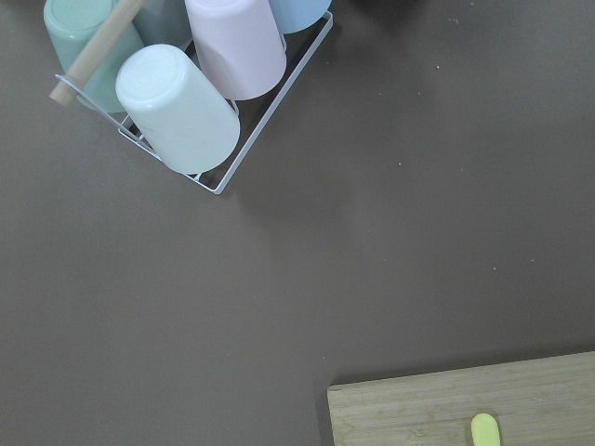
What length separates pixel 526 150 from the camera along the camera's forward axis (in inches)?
16.47

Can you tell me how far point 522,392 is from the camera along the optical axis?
1.209ft

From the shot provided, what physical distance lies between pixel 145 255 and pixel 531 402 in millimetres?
382

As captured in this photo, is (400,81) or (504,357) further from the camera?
(400,81)

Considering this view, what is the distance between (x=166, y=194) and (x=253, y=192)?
0.092 meters

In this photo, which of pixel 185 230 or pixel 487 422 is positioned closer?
pixel 487 422

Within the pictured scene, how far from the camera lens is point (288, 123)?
450 millimetres

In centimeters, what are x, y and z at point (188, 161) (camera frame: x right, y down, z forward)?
(-8.7, -5.1, 34.3)

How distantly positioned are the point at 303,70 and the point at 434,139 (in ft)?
0.507

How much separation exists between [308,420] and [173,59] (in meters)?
0.325

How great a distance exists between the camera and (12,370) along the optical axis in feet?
1.436

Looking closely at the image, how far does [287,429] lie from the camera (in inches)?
15.71

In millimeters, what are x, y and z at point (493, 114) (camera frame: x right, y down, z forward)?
(193, -110, 428)

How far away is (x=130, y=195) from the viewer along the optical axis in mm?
455

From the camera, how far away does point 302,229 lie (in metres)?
0.429

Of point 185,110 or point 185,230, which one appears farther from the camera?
point 185,230

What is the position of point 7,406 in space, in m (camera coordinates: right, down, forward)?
(-0.292, 0.182, 0.432)

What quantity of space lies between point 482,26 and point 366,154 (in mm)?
181

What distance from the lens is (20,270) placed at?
45.5 centimetres

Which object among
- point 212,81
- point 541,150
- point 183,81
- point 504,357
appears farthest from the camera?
point 541,150

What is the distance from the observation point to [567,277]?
0.396 m

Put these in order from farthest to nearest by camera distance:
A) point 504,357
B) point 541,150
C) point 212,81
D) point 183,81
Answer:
point 541,150, point 504,357, point 212,81, point 183,81

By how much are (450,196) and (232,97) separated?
225 millimetres
